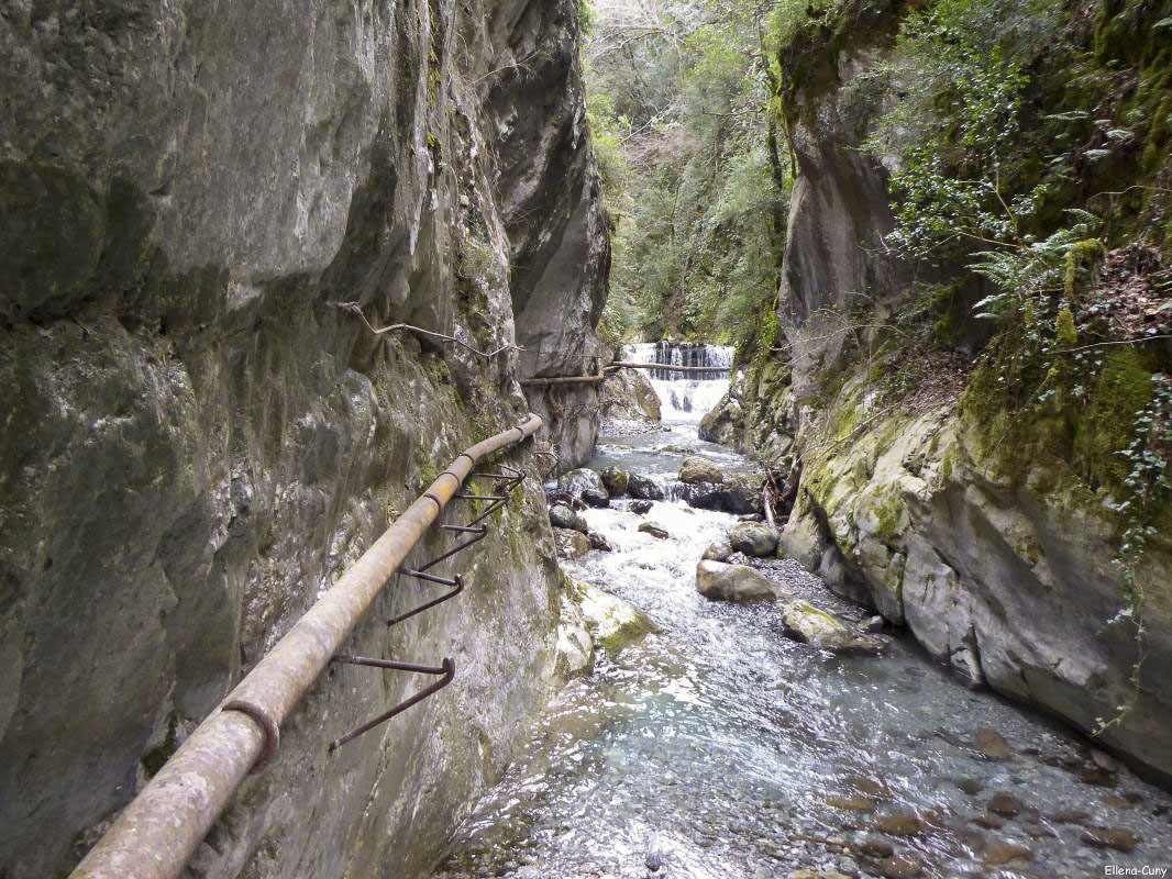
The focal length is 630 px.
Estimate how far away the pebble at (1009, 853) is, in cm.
349.2
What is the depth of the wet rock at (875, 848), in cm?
354.1
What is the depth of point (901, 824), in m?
3.734
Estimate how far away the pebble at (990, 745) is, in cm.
445.1
